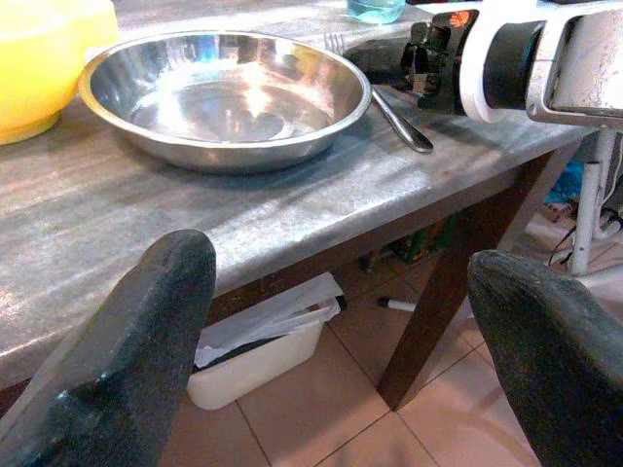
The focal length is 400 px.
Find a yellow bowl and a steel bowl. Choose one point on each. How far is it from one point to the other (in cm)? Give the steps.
Yellow bowl: at (46, 34), depth ~ 18.5 cm
Steel bowl: at (210, 101), depth ~ 26.4 cm
Difference across the image ~ 5.7 cm
Depth difference = 26.4 - 18.5 = 7.9 cm
Distance = sqrt(difference across the image**2 + depth difference**2) = sqrt(5.7**2 + 7.9**2) = 9.7 cm
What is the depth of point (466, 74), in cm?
22.8
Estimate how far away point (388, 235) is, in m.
0.24
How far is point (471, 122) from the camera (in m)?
0.28
